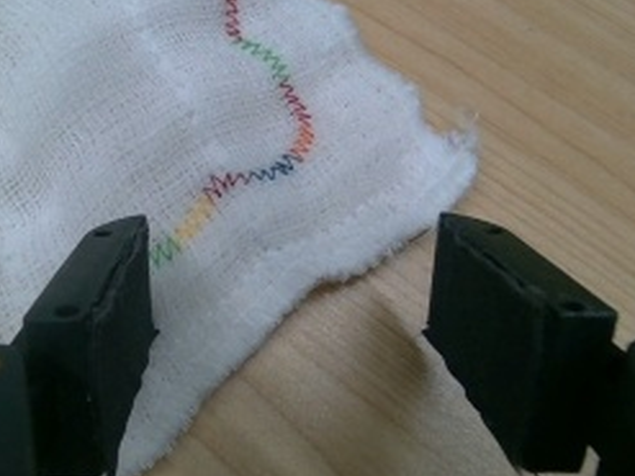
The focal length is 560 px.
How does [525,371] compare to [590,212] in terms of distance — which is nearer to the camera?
[525,371]

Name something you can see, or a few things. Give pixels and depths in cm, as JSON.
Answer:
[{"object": "cloth", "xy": [371, 183], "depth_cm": 12.9}]

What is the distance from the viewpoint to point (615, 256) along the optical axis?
0.448ft

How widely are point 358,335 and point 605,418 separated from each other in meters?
0.05

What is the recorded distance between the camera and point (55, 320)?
60 millimetres

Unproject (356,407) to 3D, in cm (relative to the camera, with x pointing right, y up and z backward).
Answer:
(0.7, -3.2, -10.9)

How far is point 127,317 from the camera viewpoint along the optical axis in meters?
0.07

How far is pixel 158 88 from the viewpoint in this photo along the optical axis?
0.389ft

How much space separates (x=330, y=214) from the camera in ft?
0.41

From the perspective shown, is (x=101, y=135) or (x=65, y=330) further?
(x=101, y=135)

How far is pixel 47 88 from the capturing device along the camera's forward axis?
115mm

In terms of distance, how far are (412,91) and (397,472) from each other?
0.288 feet

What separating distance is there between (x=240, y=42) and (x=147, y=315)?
68 millimetres

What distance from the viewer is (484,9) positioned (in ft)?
0.54

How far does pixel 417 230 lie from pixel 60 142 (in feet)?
0.26

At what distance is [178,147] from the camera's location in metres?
0.12

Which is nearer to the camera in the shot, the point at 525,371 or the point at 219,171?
the point at 525,371

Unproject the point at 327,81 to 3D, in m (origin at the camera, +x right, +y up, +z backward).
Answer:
(0.002, 0.036, -0.128)
